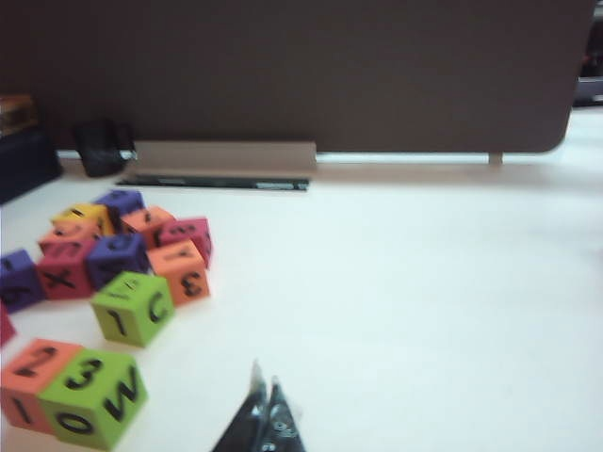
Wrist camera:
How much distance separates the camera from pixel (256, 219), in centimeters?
64.2cm
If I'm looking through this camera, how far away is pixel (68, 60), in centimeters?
82.9cm
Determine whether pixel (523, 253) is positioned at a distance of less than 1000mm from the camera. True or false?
true
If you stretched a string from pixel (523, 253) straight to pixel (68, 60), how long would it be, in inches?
33.9in
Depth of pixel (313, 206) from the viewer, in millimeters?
667mm
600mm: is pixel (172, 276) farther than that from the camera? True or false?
false
